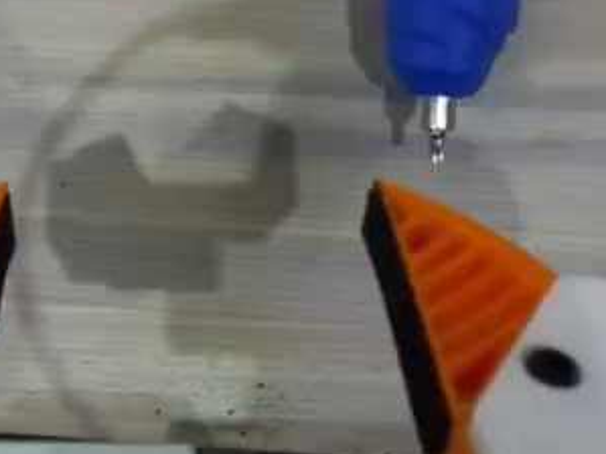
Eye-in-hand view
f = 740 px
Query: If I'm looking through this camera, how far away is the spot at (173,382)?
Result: 320 millimetres from the camera.
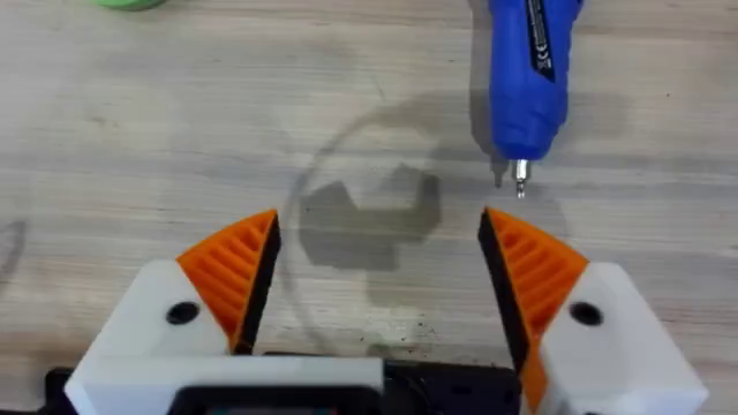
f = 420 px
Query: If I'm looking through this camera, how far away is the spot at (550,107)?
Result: 247 millimetres from the camera.
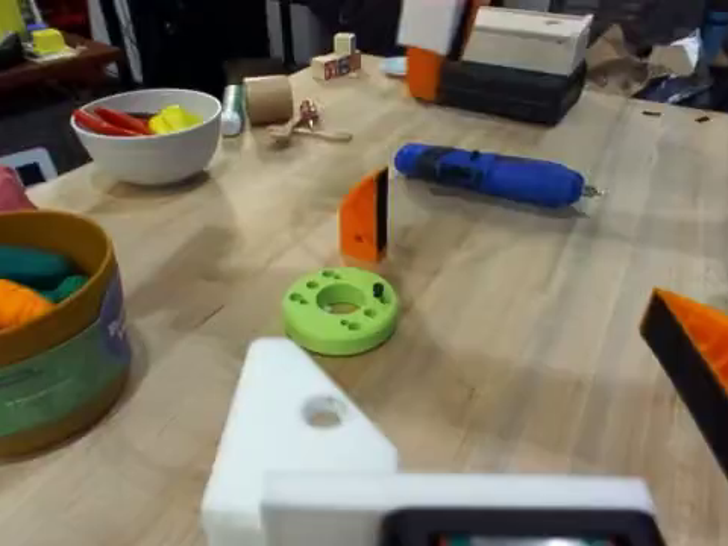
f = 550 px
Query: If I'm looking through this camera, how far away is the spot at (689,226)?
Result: 545 millimetres from the camera.
